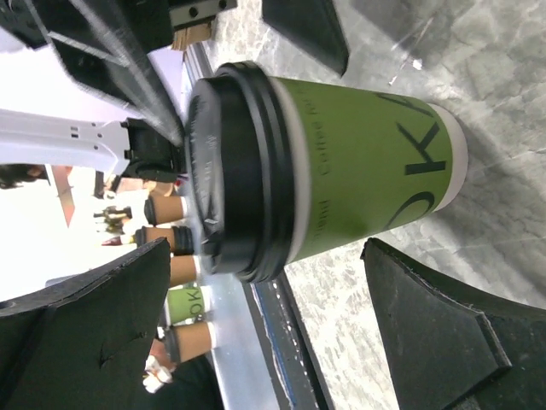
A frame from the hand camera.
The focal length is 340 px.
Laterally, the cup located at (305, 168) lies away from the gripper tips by 14 mm right.
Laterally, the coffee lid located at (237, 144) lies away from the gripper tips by 8 mm left.
